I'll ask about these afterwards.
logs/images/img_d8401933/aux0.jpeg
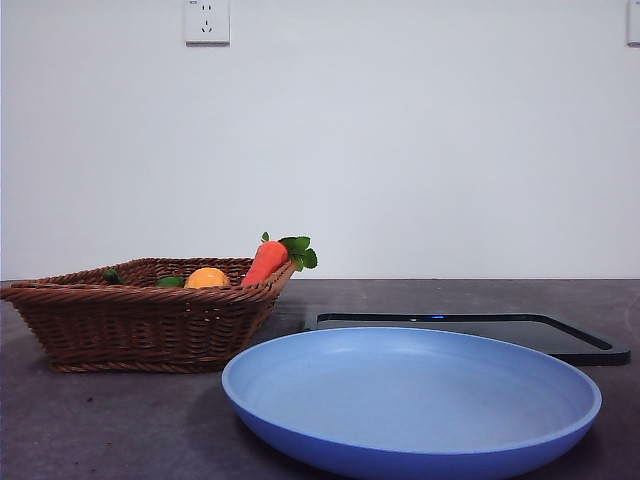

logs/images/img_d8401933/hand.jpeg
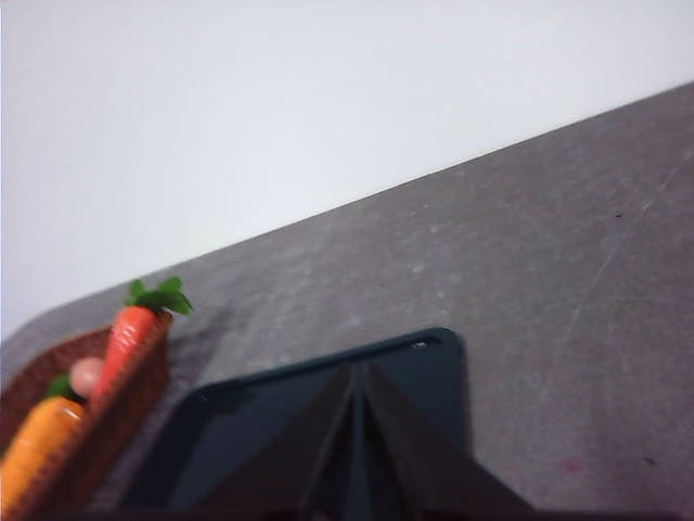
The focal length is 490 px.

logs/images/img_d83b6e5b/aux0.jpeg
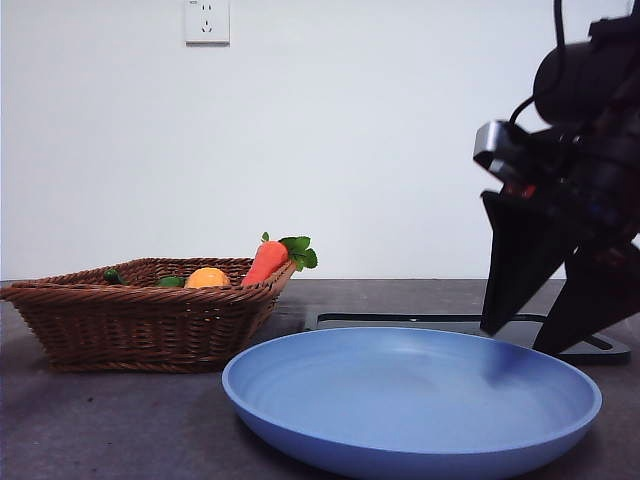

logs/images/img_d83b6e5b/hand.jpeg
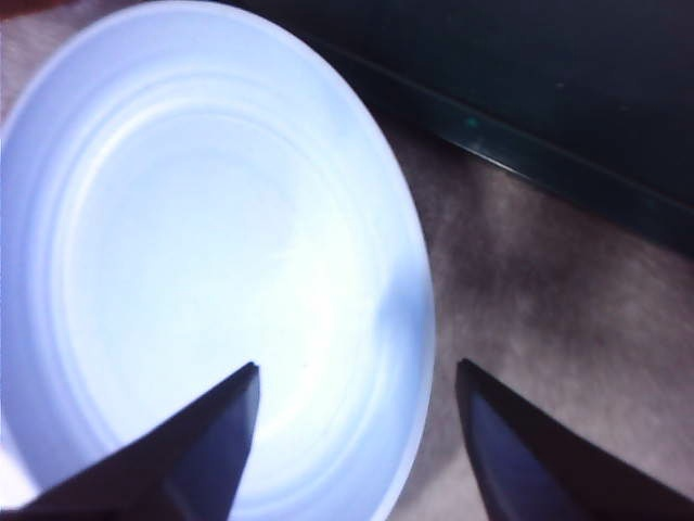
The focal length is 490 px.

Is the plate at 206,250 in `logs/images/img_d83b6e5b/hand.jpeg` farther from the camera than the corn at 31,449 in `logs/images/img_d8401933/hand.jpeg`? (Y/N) N
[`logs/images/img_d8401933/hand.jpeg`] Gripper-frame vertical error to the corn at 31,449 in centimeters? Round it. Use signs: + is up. -22
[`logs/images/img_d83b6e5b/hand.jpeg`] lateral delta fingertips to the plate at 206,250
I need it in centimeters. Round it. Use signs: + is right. -6
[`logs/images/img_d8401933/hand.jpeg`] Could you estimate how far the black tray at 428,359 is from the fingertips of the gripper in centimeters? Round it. 25
